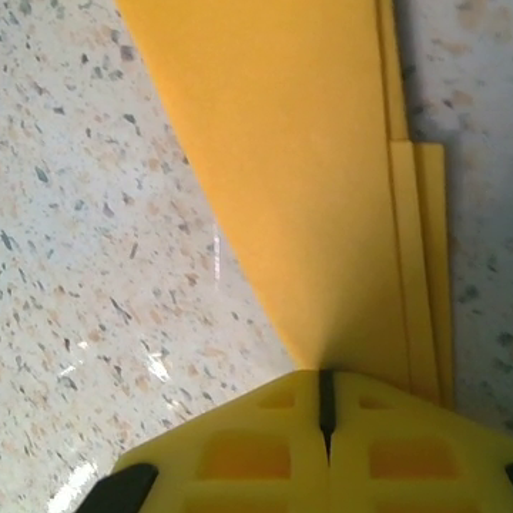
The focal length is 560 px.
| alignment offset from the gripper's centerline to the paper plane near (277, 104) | 8mm to the left, 48mm up |
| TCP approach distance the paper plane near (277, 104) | 11mm |
